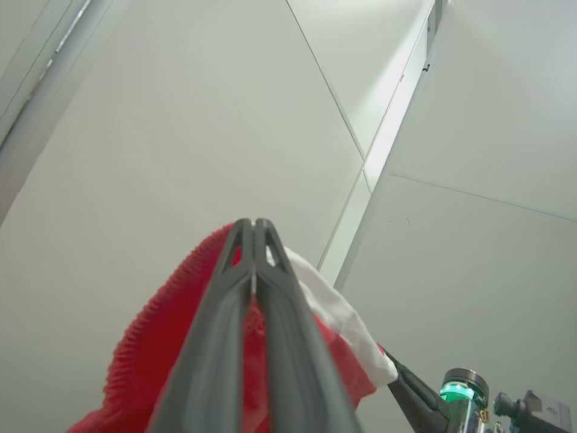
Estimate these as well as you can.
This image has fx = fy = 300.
For the spot at pixel (532, 76) versus the spot at pixel (70, 388), closer to the camera is the spot at pixel (70, 388).
Looking through the camera, the spot at pixel (421, 174) is about 108.3 centimeters away.
The estimated depth of the spot at pixel (280, 153) from the camera is 70.0 centimeters.
From the viewpoint of this photo, the spot at pixel (458, 133) is 108.0 centimeters away.
